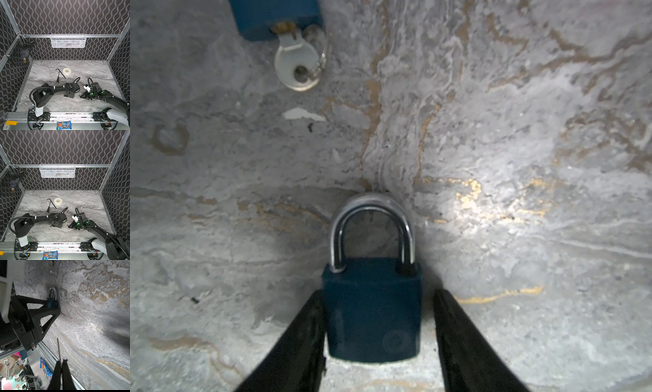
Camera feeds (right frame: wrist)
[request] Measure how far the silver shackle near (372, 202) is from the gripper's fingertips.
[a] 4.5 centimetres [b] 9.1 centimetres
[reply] [a] 4.5 centimetres
